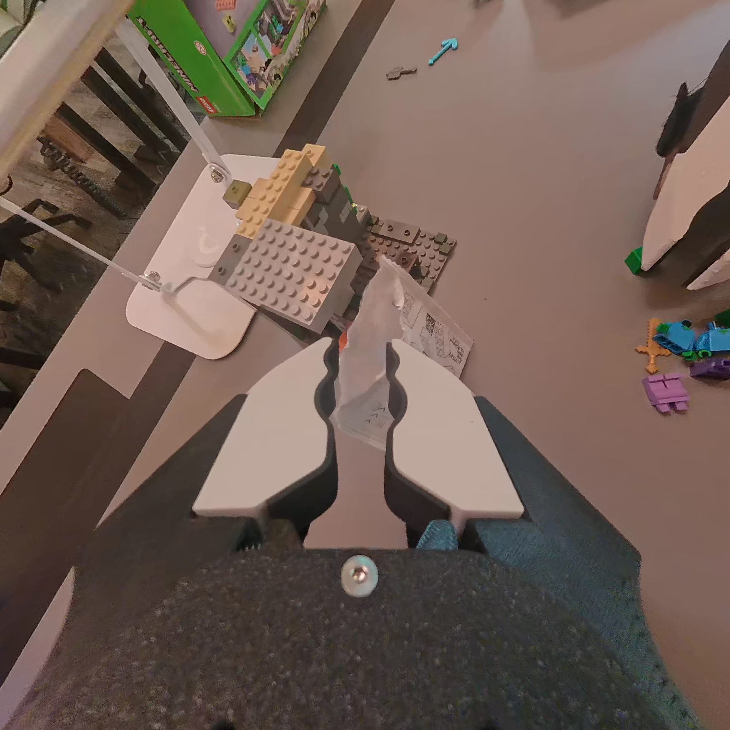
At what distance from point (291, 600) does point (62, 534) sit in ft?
1.233

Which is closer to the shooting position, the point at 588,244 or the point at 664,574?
the point at 664,574

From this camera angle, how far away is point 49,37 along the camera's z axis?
158 mm

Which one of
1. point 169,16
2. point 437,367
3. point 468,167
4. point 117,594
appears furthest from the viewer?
point 169,16

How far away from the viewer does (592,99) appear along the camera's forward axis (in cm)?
24.9

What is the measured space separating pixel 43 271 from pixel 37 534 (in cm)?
210.6

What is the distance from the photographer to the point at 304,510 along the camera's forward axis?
6.9 cm

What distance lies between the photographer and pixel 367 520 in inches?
8.33

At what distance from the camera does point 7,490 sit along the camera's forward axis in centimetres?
31.7

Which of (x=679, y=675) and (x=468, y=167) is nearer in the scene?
(x=679, y=675)

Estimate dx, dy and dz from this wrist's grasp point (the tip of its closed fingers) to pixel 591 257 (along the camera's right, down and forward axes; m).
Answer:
(0.161, -0.067, 0.073)

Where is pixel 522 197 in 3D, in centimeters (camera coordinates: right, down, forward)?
(12.6, -13.3, 24.4)

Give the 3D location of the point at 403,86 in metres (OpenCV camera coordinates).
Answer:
(0.039, -0.287, 0.315)

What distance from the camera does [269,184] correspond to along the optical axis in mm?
187

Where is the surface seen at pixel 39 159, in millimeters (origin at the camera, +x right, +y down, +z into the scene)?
(-2180, -1373, 2051)

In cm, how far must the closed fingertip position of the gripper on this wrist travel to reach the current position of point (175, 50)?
41.6

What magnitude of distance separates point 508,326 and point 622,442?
0.318ft

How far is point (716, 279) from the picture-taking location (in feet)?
0.522

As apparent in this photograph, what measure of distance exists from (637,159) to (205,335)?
0.381m

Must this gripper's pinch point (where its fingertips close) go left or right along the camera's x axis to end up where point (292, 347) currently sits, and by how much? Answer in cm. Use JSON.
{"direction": "left", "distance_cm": 6.2}

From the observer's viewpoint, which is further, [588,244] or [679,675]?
[588,244]

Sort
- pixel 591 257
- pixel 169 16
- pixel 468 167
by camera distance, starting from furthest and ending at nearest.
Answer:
1. pixel 169 16
2. pixel 468 167
3. pixel 591 257

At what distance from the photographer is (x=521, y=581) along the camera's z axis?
0.160ft

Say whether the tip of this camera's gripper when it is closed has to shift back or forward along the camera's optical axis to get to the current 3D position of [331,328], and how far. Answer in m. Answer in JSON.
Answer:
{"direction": "forward", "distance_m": 0.074}

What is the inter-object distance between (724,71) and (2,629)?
0.617 metres

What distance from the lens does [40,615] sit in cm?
26.4

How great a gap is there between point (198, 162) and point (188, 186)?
0.035 metres
